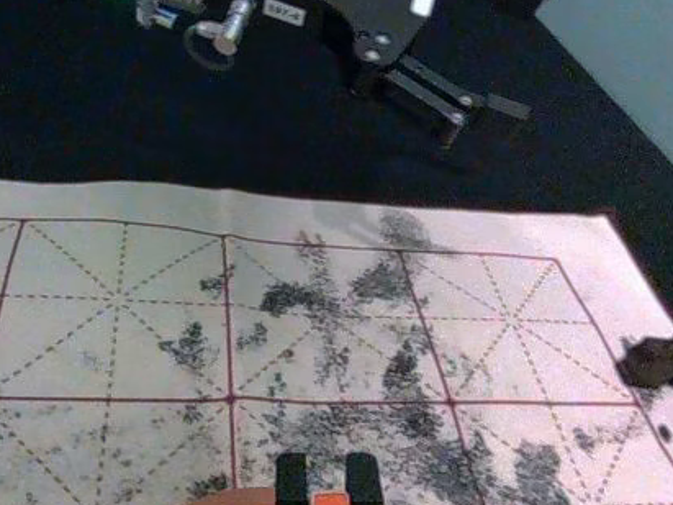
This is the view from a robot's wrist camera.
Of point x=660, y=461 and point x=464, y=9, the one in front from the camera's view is point x=660, y=461.
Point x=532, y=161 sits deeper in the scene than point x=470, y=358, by 6.1 inches.
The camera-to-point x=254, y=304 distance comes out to 12.1 inches.
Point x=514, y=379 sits 12.3 inches from the camera.
